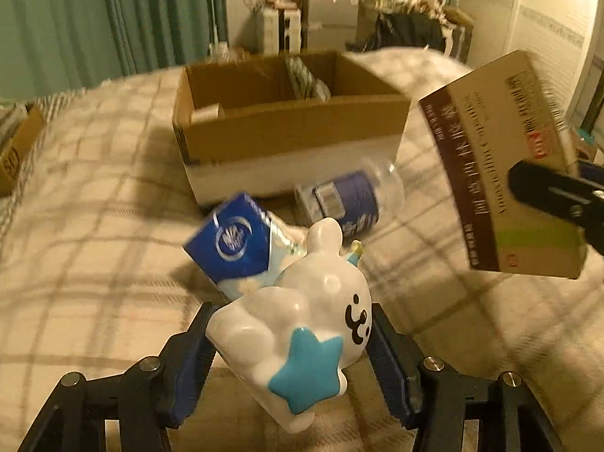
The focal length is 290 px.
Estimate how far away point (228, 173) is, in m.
0.234
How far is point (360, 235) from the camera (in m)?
0.247
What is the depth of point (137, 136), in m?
0.312
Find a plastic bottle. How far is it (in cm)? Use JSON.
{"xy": [365, 197], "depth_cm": 22.9}
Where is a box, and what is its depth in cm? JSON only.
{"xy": [266, 143], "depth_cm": 22.4}
